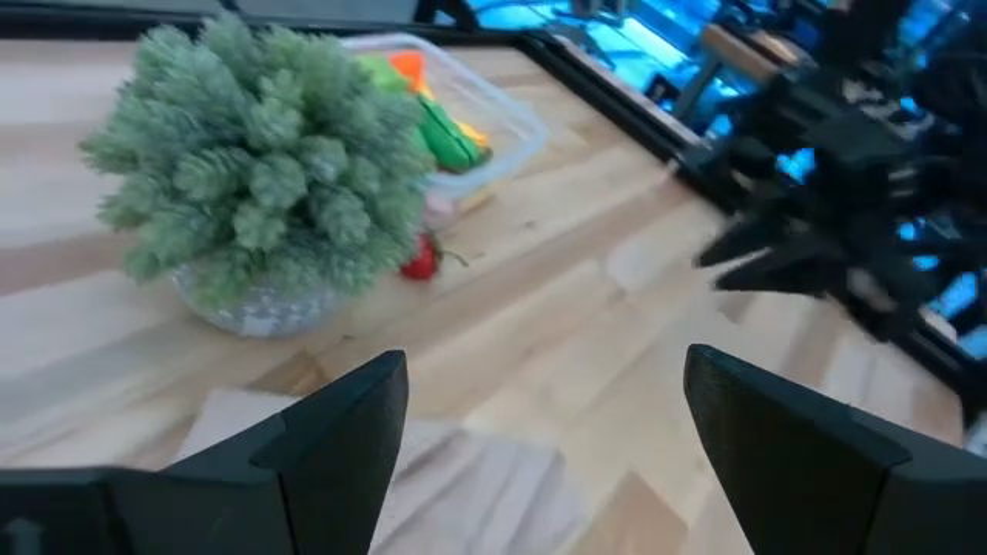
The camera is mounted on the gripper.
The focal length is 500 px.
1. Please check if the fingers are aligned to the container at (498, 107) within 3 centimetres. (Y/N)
N.
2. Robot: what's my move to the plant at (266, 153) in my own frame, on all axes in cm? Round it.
10 centimetres to the left, 4 centimetres up and 11 centimetres forward.
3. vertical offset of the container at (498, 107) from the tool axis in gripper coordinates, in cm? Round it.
5 centimetres up.
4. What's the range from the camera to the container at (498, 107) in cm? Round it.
Around 45 centimetres.
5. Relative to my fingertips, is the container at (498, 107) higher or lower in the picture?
Higher.
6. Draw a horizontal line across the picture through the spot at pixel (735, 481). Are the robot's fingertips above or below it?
Above.
